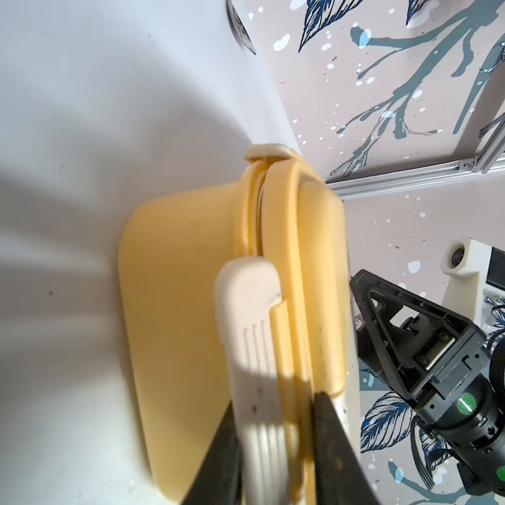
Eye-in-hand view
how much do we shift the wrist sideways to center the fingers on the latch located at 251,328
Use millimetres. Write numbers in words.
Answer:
Left: six millimetres.
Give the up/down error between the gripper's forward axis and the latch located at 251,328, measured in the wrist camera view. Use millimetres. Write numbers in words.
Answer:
Up: forty-one millimetres.
